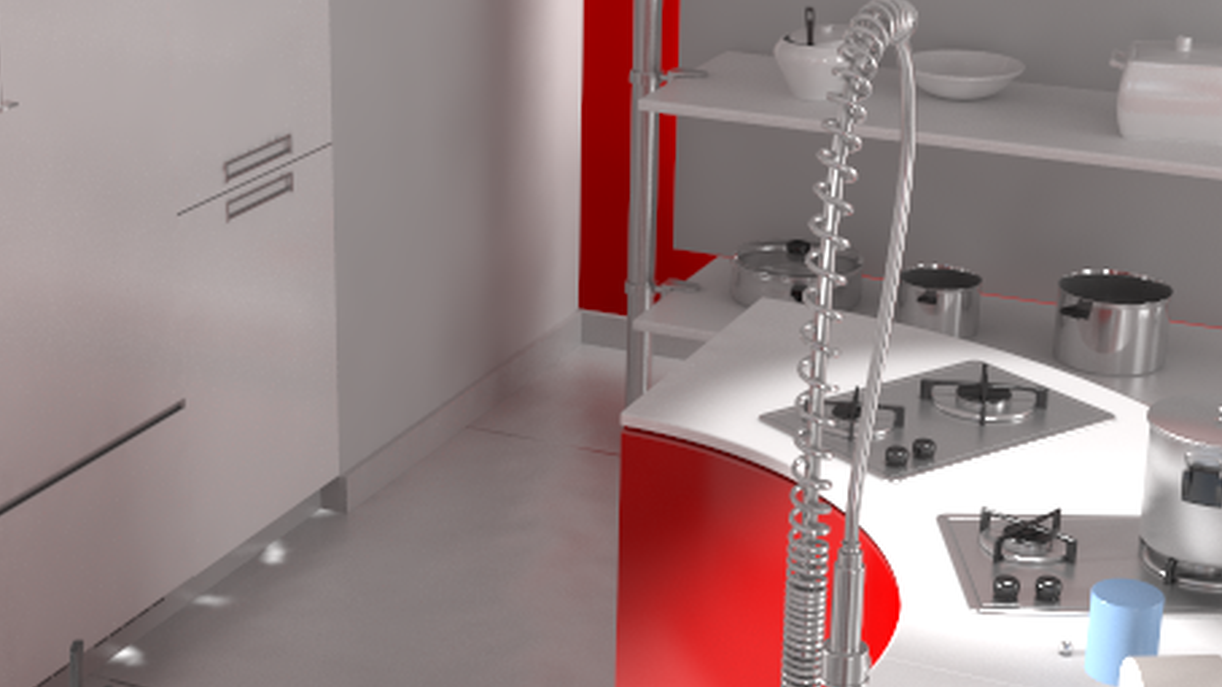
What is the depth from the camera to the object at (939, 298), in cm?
530.8
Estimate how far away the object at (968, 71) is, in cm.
523.8
